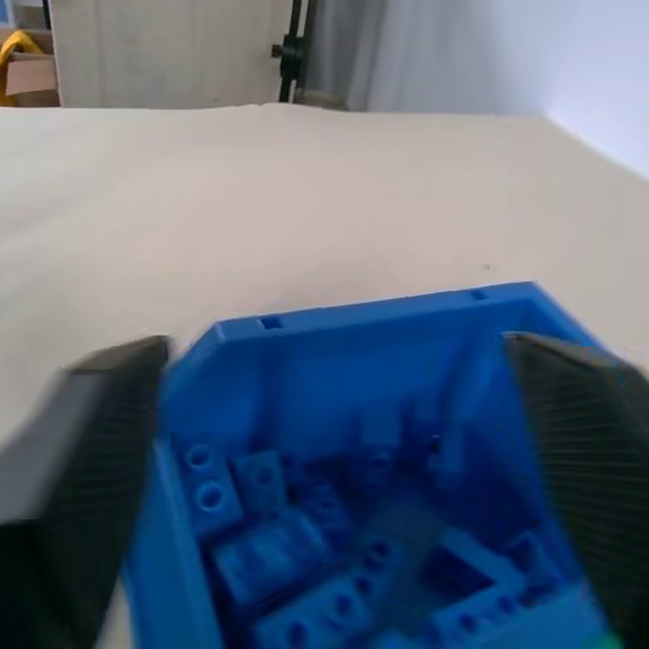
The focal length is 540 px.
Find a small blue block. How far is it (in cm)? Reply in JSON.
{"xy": [215, 506], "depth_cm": 18.1}
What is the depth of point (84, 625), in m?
0.065
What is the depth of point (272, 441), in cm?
21.7
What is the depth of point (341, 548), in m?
0.204
